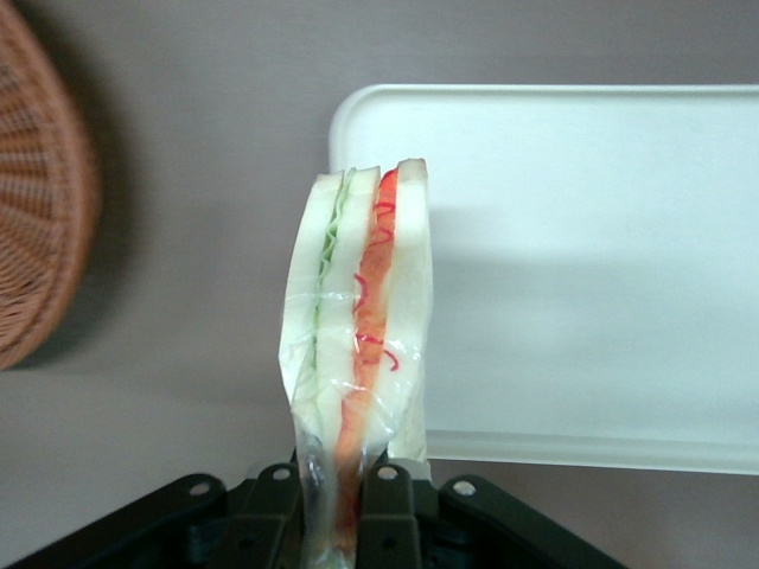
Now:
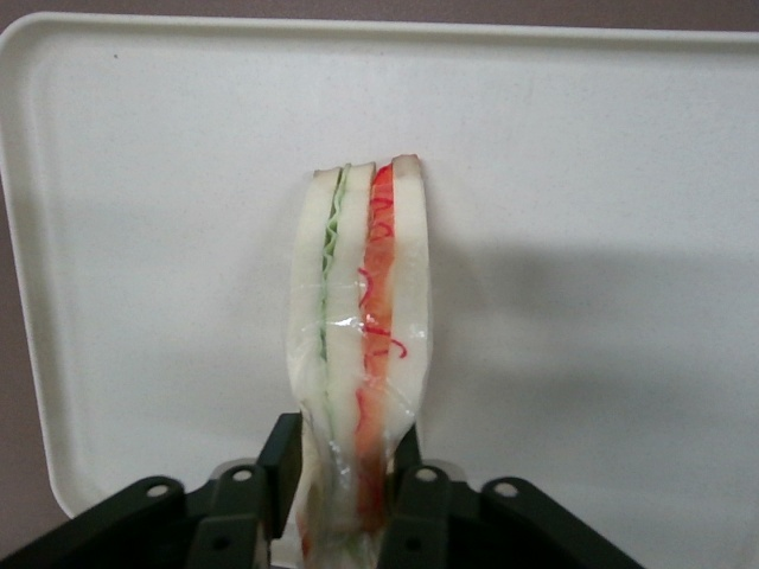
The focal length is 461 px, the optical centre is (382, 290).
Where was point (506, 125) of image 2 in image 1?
[684, 144]
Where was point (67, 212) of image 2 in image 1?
hidden
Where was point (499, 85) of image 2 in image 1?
[681, 120]
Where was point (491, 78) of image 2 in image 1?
[676, 115]
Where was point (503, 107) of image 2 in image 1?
[683, 133]
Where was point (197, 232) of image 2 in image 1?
[463, 225]
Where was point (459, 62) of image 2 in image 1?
[655, 106]
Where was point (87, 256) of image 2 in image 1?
hidden
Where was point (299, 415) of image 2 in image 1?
on the gripper
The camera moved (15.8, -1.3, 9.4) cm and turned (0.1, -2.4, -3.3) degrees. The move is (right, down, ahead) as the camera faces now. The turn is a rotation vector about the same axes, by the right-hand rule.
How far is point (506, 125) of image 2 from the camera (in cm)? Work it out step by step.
In image 1: (684, 144)
Lens distortion: small
With the camera's turn undone = (684, 144) rotated by (-0.1, 2.4, 3.3) degrees = (720, 159)
Disparity in x = 720 − 506 = 214 px
Pixels from centre = 720 − 382 = 338 px
Depth = (focal length × move right − pixels from centre × move ahead) / disparity = (461 × 15.8 − 338 × 9.4) / 214 = (7283.8 − 3177.2) / 214 = 4106.6 / 214 = 19.2 cm
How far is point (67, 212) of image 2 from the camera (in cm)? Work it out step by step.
In image 1: hidden, so can't triangulate
Depth ≈ 22.3 cm
